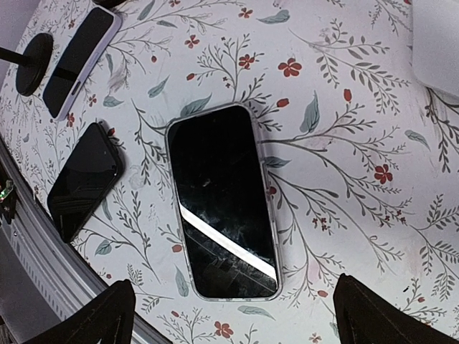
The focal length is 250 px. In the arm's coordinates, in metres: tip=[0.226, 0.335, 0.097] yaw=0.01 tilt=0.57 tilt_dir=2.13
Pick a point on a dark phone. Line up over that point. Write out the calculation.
Dark phone: at (220, 188)
Going straight down, the gripper lands at: (268, 248)
Error right in the image ~ -0.035 m
Error up in the image ~ 0.043 m
Image right, in the arm's axes = (cos(yaw), sin(yaw)) = (cos(0.01), sin(0.01)) = (1.000, 0.010)
Image up, in the arm's axes = (-sin(yaw), cos(yaw)) = (-0.010, 1.000)
Move = error right * image right + error up * image up = -0.035 * (1.000, 0.010) + 0.043 * (-0.010, 1.000) = (-0.035, 0.043) m
New position = tip + move = (0.226, 0.335) + (-0.035, 0.043) = (0.191, 0.378) m
Distance to move = sqrt((-0.035)**2 + 0.043**2) = 0.055 m
Lined up before the move (within 0.02 m)? 0.055 >= 0.02, so no
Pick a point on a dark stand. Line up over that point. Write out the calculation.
Dark stand: at (34, 61)
Going straight down, the gripper lands at: (268, 248)
Error right in the image ~ -0.350 m
Error up in the image ~ 0.244 m
Image right, in the arm's axes = (cos(yaw), sin(yaw)) = (cos(0.01), sin(0.01)) = (1.000, 0.010)
Image up, in the arm's axes = (-sin(yaw), cos(yaw)) = (-0.010, 1.000)
Move = error right * image right + error up * image up = -0.350 * (1.000, 0.010) + 0.244 * (-0.010, 1.000) = (-0.352, 0.240) m
New position = tip + move = (0.226, 0.335) + (-0.352, 0.240) = (-0.126, 0.575) m
Distance to move = sqrt((-0.352)**2 + 0.240**2) = 0.426 m
Lined up before the move (within 0.02 m)? 0.426 >= 0.02, so no
